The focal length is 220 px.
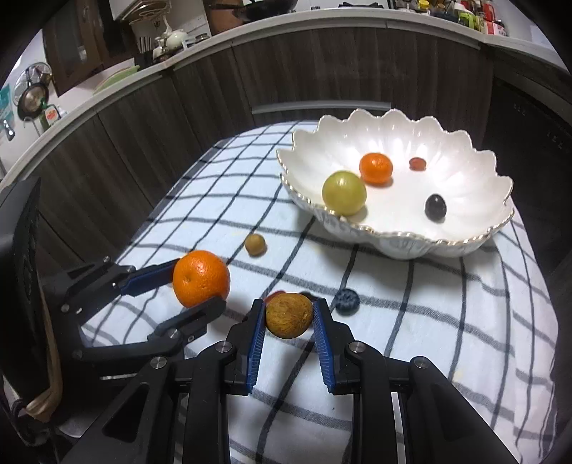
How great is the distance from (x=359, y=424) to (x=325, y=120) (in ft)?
1.153

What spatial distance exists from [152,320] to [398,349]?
247 mm

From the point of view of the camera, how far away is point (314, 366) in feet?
0.502

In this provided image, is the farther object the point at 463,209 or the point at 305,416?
the point at 463,209

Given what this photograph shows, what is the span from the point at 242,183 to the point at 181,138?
896 mm

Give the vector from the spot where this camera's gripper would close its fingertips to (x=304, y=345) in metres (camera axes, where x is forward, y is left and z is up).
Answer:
(0.037, -0.011, -0.044)

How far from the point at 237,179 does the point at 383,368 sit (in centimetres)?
33.7

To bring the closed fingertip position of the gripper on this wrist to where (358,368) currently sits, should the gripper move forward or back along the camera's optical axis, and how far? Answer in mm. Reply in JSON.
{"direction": "back", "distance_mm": 60}

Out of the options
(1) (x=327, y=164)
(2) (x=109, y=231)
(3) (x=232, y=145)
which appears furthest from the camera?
(2) (x=109, y=231)

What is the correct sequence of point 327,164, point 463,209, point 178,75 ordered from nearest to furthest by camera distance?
point 463,209
point 327,164
point 178,75

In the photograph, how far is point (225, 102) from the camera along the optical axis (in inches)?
32.50

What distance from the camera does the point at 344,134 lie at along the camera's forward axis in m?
0.305

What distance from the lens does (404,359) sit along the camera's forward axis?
0.455 feet

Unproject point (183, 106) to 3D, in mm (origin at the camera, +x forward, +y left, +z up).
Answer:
(871, 544, 724)

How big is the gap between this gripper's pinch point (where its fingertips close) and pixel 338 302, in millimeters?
61

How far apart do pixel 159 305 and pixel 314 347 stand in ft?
0.574

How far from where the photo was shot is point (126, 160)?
2.230 feet

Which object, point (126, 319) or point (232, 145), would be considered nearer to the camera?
point (126, 319)

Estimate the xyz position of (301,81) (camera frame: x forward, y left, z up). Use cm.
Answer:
(67.9, -4.8, 63.8)

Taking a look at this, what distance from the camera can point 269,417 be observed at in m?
0.130

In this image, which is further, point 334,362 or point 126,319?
point 126,319

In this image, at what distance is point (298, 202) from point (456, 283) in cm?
17.6

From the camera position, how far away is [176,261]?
159 millimetres

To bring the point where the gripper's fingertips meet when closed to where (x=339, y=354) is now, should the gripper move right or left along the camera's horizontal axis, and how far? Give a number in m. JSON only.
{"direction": "right", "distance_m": 0.019}

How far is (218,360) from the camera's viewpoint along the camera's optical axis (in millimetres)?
71

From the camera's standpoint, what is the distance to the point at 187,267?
0.142 m

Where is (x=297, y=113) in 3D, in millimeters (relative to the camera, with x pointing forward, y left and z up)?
(799, -35, 554)
